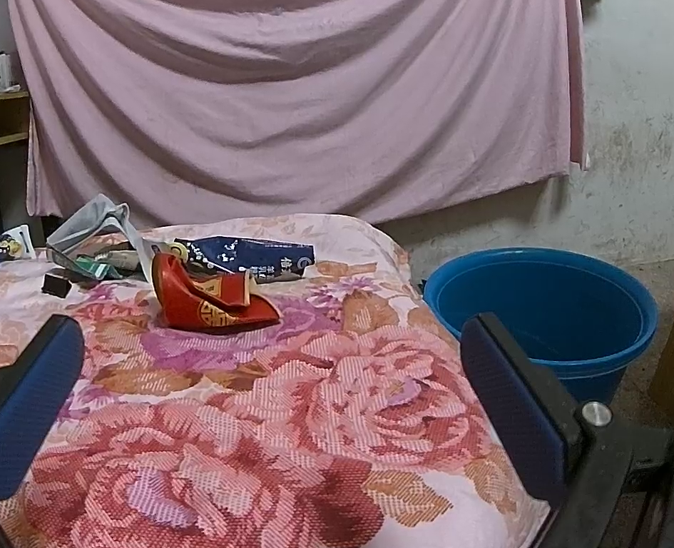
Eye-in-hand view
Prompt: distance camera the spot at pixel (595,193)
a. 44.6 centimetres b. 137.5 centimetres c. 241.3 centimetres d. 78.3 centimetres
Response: b

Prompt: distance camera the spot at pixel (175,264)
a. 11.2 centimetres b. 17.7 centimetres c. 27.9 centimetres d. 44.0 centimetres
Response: c

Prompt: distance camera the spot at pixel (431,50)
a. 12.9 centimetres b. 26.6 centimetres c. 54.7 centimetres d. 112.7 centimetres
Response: d

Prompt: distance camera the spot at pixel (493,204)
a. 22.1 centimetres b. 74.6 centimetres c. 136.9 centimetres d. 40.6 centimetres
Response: c

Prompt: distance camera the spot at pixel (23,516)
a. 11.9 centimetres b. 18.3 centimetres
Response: a

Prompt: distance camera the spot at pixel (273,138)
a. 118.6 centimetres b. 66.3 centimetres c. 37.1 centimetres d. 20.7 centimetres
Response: a

